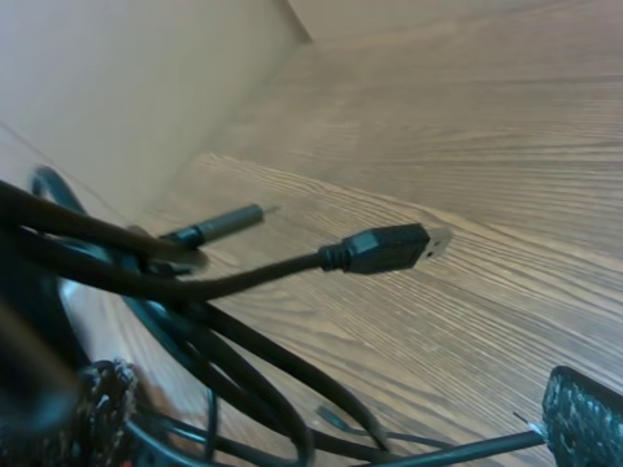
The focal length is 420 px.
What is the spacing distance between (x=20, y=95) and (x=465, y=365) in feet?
2.877

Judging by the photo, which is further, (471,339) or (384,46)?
(384,46)

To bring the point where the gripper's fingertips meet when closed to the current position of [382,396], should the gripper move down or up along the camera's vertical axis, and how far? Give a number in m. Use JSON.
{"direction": "down", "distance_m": 0.104}

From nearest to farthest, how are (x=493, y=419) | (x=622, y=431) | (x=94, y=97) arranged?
(x=622, y=431) < (x=493, y=419) < (x=94, y=97)

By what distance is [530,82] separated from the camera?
0.489 meters

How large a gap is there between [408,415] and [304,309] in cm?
17.7

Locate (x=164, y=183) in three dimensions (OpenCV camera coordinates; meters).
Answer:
(-0.326, -0.112, 0.964)

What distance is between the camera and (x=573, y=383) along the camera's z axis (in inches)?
3.21

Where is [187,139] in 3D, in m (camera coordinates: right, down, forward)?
(-0.276, -0.211, 0.965)

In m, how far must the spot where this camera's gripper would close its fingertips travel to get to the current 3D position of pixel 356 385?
0.301

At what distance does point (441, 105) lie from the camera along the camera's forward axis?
1.847 feet

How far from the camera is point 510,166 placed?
425 mm

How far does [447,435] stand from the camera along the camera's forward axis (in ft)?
0.998

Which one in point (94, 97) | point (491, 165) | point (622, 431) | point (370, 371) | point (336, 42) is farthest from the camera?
point (336, 42)

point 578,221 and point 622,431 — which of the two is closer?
point 622,431

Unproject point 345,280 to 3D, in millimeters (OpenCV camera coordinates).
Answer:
(39, 52, 464)

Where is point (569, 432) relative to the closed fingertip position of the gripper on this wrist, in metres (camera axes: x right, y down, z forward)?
(0.046, 0.007, -0.013)

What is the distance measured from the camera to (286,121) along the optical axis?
82.0cm

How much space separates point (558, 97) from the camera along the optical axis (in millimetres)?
446

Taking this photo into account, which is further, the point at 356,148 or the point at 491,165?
the point at 356,148

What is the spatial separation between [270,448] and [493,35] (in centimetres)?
61.1

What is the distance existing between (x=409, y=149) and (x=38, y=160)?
0.710 meters

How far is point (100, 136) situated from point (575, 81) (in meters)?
0.841

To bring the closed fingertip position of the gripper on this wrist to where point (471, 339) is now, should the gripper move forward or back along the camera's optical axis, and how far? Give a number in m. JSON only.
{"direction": "forward", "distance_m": 0.243}

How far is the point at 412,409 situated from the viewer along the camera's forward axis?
1.090 ft

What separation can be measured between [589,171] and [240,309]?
41.5cm

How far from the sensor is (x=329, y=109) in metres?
0.749
